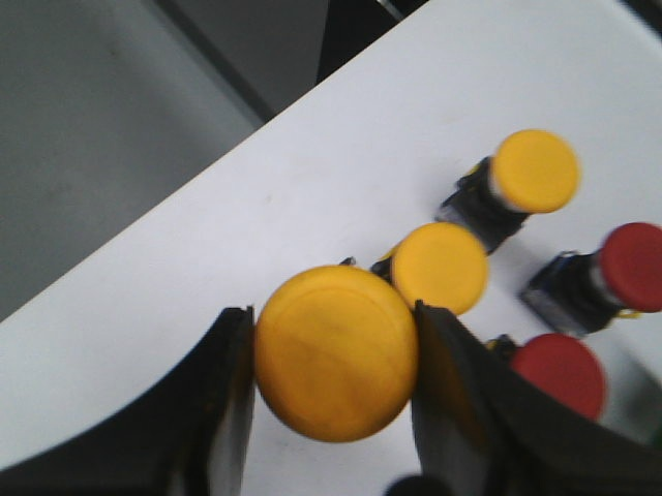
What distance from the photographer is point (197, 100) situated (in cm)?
114.2

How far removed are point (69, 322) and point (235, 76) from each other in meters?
1.004

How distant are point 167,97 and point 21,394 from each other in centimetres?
99.9

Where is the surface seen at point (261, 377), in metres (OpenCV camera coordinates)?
(-0.016, 0.034, 0.113)

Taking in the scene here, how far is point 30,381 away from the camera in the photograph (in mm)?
236

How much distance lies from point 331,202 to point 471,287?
10.7cm

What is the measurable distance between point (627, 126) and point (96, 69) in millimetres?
1124

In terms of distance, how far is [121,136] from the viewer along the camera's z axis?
43.26 inches

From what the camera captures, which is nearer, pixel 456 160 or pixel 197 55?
pixel 456 160

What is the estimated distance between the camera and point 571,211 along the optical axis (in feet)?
0.975

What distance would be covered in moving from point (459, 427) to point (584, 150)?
10.68 inches

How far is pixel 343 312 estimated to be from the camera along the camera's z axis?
11.3 centimetres

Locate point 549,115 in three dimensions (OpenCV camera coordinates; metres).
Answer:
(0.135, -0.068, 0.316)

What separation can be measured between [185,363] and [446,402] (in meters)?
0.049

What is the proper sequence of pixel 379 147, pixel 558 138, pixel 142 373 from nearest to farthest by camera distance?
1. pixel 558 138
2. pixel 142 373
3. pixel 379 147

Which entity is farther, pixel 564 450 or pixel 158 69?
pixel 158 69

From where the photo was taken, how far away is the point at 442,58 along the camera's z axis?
1.042ft

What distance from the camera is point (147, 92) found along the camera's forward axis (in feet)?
3.730

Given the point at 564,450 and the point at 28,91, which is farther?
the point at 28,91

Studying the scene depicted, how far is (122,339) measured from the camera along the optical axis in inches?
9.71

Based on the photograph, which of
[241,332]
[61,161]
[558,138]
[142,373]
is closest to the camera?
[241,332]

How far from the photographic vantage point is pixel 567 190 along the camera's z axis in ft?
0.702

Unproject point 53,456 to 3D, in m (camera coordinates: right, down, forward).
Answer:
(-0.035, 0.029, 0.063)
